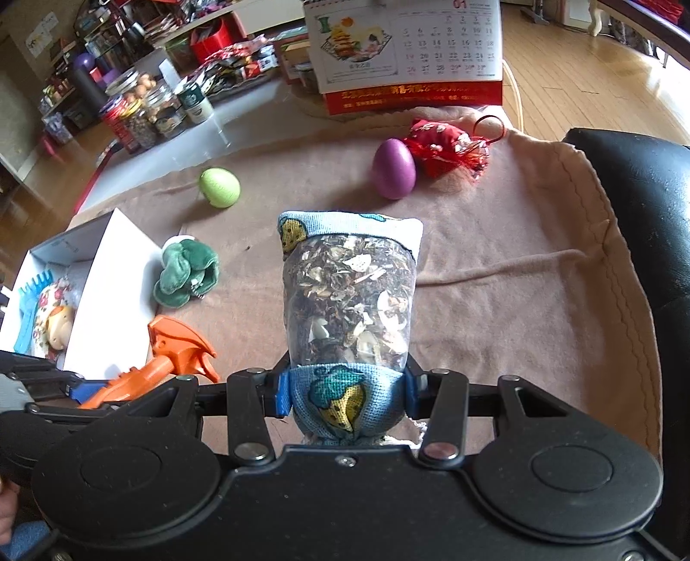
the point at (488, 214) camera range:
30.0 cm
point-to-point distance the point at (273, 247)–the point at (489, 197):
23.6 cm
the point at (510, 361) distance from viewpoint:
23.3 cm
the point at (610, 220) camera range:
22.1 cm
